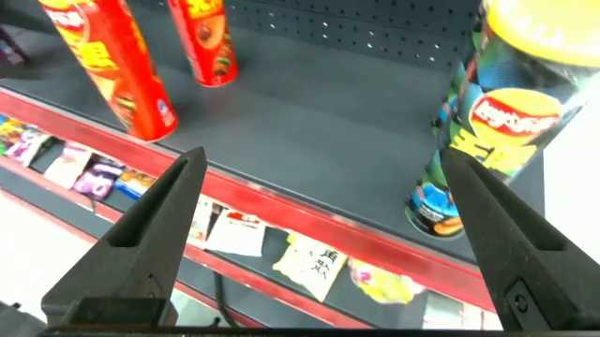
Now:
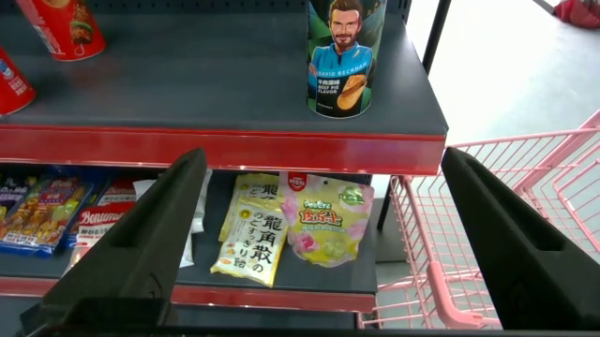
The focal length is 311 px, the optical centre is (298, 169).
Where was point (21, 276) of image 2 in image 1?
hidden
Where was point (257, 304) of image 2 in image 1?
[305, 309]
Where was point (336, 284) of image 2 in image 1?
[381, 321]
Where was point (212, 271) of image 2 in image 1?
[274, 267]
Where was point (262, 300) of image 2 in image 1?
[311, 309]
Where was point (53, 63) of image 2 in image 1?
[194, 84]
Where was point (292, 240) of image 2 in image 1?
[351, 267]
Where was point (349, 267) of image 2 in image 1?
[397, 312]
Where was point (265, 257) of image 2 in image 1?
[323, 273]
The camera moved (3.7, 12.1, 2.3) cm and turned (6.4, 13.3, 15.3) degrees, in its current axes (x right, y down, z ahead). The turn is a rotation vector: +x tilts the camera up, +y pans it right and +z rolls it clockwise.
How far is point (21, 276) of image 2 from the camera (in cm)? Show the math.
Match in image 1: hidden, so can't triangulate
Estimated depth: about 65.1 cm
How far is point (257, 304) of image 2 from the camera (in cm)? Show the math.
Match in image 1: (305, 309)
Lens distortion: small
Without the rotation = (305, 309) rotated by (-6.4, -13.3, -15.3) degrees = (276, 357)
Parallax in y = 357 - 304 = 53 px
Pixels from centre = 357 - 169 = 188 px
Depth = (focal length * move down - pixels from centre * move ahead) / parallax = (311 * 12.1 - 188 * 2.3) / 53 = (3763.1 - 432.4) / 53 = 3330.7 / 53 = 62.8 cm
